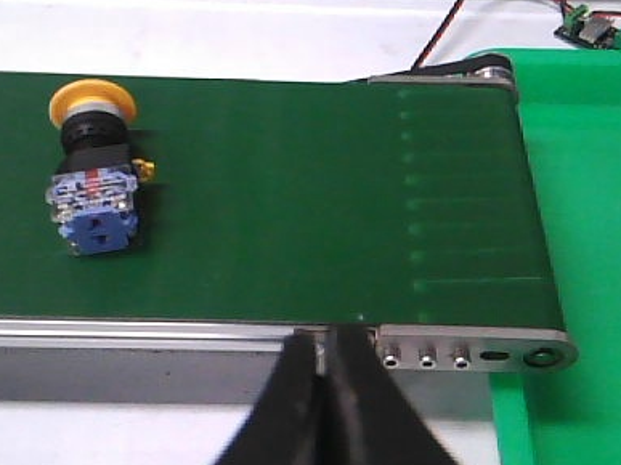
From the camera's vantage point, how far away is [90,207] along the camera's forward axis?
314 millimetres

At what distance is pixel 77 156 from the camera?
1.089 feet

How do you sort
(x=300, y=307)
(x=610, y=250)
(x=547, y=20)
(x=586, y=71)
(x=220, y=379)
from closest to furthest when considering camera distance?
(x=300, y=307) → (x=220, y=379) → (x=610, y=250) → (x=586, y=71) → (x=547, y=20)

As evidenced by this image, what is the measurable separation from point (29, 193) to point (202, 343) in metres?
0.11

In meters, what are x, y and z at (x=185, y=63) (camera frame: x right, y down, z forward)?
(-0.083, -0.112, 0.519)

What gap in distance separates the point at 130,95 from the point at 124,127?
5.0 cm

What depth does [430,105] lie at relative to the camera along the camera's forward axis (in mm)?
397

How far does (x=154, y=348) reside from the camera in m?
0.33

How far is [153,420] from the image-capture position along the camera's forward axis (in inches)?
14.41

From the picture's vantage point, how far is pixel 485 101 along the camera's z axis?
1.307ft

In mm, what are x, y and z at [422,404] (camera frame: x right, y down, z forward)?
(52, 79, 373)

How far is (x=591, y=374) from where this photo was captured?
1.236ft

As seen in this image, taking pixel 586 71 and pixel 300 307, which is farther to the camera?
pixel 586 71

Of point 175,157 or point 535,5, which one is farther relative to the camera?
point 535,5

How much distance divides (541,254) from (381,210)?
0.07 meters

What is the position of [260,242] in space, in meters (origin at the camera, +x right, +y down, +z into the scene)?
(-0.022, 0.004, 0.344)

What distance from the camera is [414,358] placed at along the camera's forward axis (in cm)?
32.1

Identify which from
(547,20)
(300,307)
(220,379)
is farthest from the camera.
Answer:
(547,20)

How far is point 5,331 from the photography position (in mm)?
321

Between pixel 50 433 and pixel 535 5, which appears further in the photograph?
pixel 535 5

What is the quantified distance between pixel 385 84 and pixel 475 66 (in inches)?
2.05

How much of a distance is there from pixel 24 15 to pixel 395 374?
1.192 ft

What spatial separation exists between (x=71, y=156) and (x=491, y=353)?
191 millimetres
